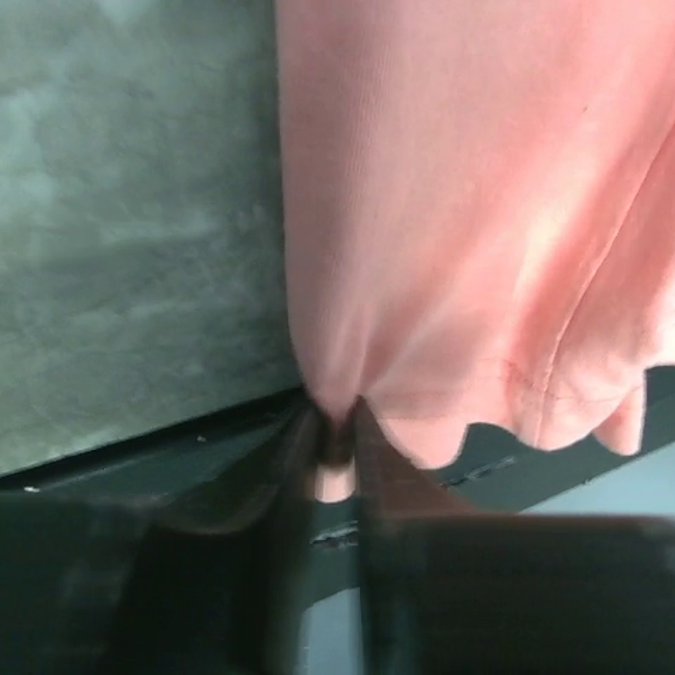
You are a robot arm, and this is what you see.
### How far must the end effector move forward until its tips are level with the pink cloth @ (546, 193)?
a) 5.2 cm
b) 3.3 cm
b

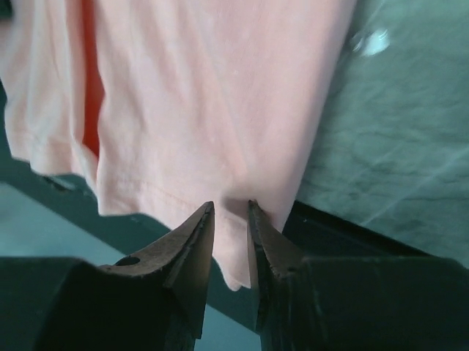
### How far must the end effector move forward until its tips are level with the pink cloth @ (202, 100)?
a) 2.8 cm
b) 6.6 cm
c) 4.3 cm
a

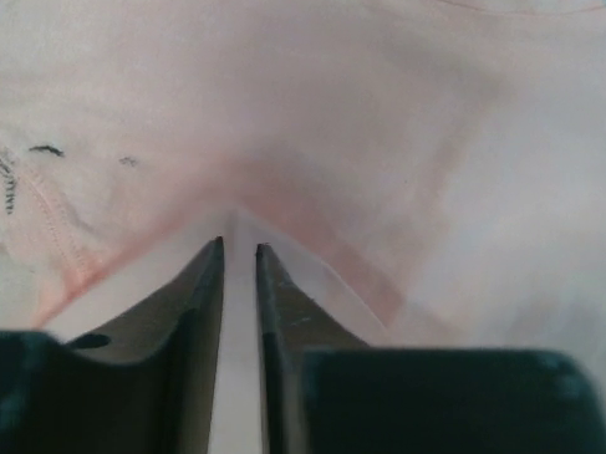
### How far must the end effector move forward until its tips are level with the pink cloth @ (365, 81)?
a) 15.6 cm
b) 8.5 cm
b

